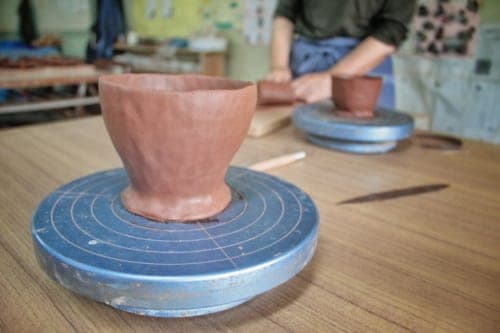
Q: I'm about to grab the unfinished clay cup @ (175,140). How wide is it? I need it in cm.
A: 10.4
